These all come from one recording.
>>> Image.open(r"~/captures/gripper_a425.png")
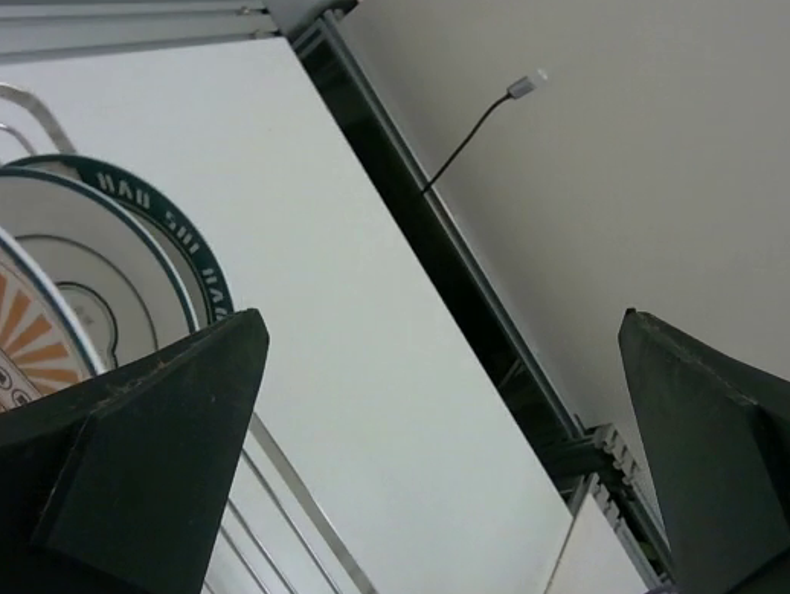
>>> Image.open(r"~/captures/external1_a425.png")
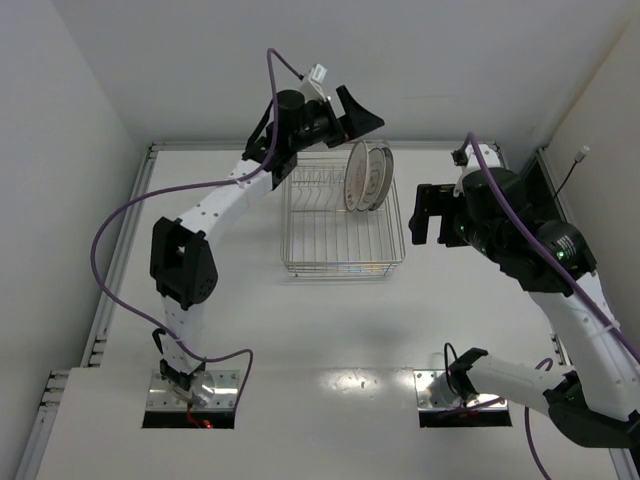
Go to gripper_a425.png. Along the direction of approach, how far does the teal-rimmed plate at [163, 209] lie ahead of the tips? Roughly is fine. It's 13 centimetres.
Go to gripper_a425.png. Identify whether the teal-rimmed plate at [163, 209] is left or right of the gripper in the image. Should be left.
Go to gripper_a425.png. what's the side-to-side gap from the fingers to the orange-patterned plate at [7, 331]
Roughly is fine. Should be 11 centimetres to the left.
